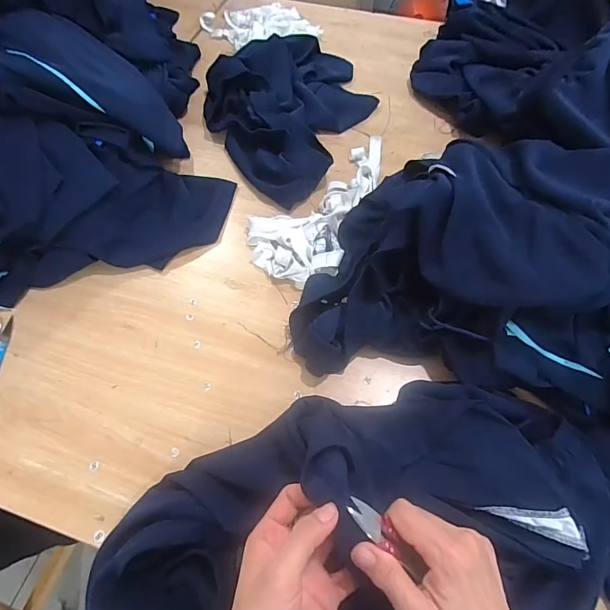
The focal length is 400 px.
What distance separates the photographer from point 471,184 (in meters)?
0.481

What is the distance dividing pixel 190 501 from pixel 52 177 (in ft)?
1.499

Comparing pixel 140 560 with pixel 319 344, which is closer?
pixel 140 560

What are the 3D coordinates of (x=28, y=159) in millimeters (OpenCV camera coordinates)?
(-364, -191, 533)

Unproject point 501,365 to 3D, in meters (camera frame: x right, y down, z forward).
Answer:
(0.221, 0.068, 0.455)

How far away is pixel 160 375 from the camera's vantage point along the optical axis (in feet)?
1.732

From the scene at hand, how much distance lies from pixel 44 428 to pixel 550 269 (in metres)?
0.603

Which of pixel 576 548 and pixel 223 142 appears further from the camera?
pixel 223 142

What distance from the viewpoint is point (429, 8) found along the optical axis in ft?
5.156

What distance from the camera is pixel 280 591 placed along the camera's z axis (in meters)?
0.239

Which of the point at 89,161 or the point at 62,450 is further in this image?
the point at 89,161

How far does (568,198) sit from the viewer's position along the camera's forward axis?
0.414 m

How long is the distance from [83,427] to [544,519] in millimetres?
514

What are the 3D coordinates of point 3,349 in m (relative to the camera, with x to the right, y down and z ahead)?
(-0.408, 0.061, 0.548)

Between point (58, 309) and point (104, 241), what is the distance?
115 millimetres

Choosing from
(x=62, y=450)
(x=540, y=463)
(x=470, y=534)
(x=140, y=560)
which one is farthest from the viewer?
(x=62, y=450)

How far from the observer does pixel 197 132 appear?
2.514ft

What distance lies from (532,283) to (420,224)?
139mm

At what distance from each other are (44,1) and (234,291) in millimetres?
521

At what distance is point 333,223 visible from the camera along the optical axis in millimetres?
620

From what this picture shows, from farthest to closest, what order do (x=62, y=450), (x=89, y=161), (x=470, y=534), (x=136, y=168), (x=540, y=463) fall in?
1. (x=136, y=168)
2. (x=89, y=161)
3. (x=62, y=450)
4. (x=540, y=463)
5. (x=470, y=534)

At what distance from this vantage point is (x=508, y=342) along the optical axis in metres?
0.450

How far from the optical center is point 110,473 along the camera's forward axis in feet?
1.534
